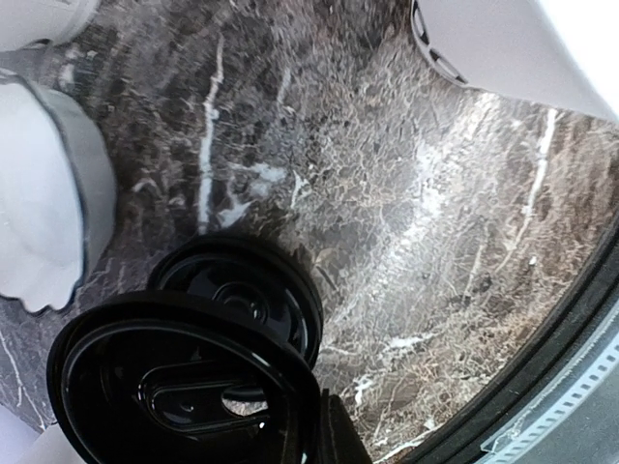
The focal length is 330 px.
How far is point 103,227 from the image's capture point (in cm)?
15.1

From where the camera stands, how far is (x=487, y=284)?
0.544 feet

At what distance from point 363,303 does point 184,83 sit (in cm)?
14.6

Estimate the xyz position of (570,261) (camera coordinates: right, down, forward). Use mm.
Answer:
(163, 17, 155)

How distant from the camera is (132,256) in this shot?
0.181m

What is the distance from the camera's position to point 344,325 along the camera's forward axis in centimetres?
18.3

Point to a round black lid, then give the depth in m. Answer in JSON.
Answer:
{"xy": [185, 392], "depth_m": 0.098}

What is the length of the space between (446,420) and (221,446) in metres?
0.191

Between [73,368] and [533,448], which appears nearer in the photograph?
[73,368]

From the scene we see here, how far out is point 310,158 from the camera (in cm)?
15.1

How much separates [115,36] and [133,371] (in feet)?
0.526

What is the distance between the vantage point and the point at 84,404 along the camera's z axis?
0.266ft

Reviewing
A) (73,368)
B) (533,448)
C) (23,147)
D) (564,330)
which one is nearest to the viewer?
(73,368)

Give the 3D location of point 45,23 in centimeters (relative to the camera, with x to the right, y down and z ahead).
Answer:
(-12.2, -10.0, 10.3)

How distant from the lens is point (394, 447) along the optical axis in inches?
8.89

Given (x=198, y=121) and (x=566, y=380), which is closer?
(x=198, y=121)

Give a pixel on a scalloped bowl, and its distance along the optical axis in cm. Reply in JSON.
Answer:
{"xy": [40, 223], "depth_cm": 17.0}

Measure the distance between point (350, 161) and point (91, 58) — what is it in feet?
0.498

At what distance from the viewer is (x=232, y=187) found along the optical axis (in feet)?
0.524
